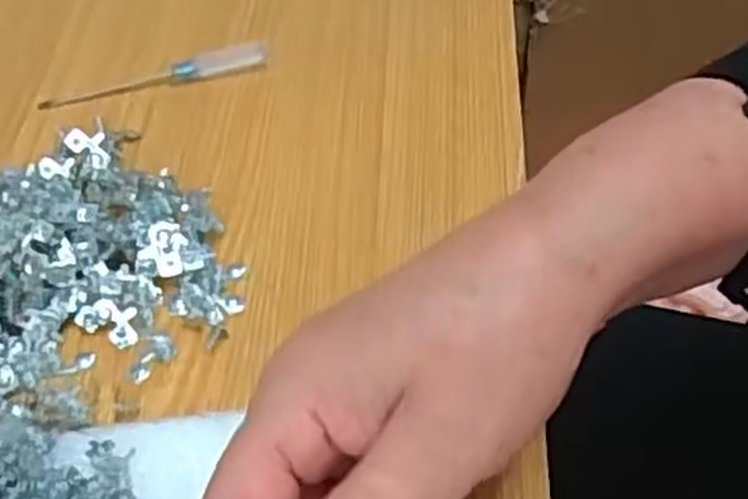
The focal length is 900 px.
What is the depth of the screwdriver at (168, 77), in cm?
45.5
